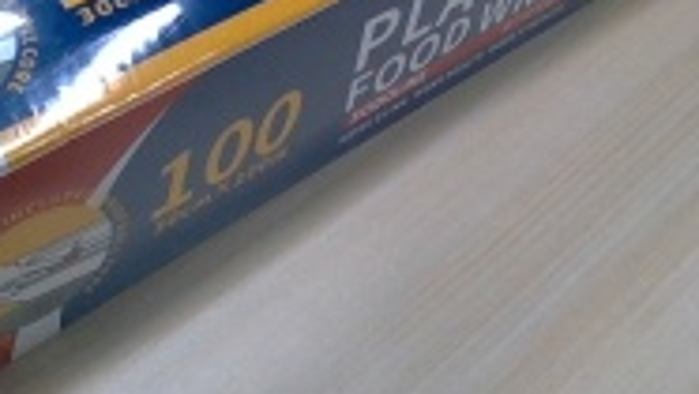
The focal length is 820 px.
Question: How far off is pixel <400, 80> from pixel <670, 290> (metres)? Digits only.
Answer: 0.079

Question: Which one is more distant from the lens: pixel <20, 189> or pixel <535, 178>?
Answer: pixel <535, 178>

Question: Compute the depth of pixel <486, 95> in camera coordinates. (in metres) Digits only.
Answer: 0.217

Question: dist pixel <20, 189> to pixel <554, 324> (metres)? Digits only.
Answer: 0.115

Question: Which one is farther, camera-wise: pixel <400, 80> or pixel <298, 24>?
Answer: pixel <400, 80>

